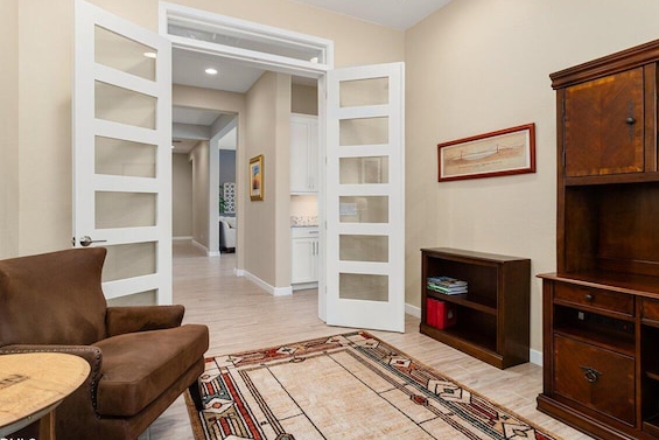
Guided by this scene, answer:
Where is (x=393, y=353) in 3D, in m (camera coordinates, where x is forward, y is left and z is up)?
(2.92, -0.51, -1.05)

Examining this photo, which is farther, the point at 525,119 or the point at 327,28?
the point at 327,28

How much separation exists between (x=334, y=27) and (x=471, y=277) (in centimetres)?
277

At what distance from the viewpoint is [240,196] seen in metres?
6.26

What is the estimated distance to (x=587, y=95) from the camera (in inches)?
80.5

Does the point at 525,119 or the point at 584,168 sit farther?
the point at 525,119

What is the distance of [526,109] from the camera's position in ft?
9.17

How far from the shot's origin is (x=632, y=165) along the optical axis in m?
1.86

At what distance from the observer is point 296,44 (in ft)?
11.7

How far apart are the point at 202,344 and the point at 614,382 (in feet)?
6.90

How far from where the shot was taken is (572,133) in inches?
82.9

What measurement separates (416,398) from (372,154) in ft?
6.94

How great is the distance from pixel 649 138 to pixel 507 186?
1156 millimetres

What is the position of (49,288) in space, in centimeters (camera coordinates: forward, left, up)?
(175, 134, -33)

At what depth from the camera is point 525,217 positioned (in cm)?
281

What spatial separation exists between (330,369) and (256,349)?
0.71 m

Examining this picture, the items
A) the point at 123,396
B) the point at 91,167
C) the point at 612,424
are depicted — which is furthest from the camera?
the point at 91,167

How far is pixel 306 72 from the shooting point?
3.64 meters

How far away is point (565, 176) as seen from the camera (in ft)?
7.00

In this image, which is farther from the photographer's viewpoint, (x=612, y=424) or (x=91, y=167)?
(x=91, y=167)

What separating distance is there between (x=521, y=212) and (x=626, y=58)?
124 cm

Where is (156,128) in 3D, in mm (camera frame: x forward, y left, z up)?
(2692, 1274, 671)

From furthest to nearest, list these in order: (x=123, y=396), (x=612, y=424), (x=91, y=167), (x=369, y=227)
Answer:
(x=369, y=227) > (x=91, y=167) > (x=612, y=424) > (x=123, y=396)
